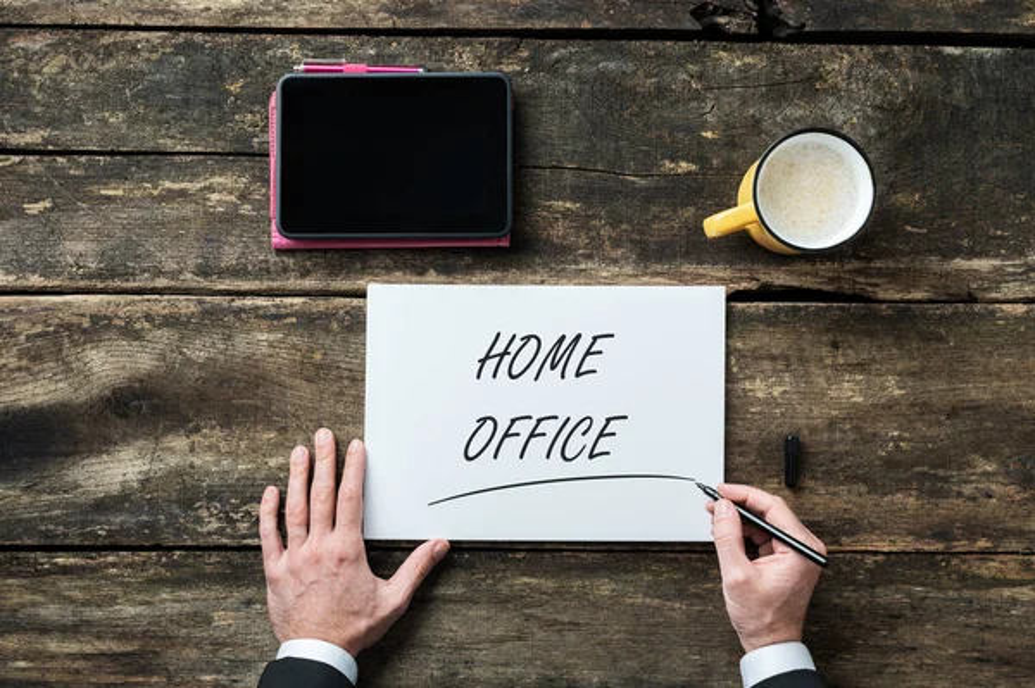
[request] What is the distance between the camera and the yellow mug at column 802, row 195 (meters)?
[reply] around 0.996 m
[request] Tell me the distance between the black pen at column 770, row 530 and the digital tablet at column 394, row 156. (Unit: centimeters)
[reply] around 42.1 cm
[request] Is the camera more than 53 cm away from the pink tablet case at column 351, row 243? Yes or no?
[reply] yes
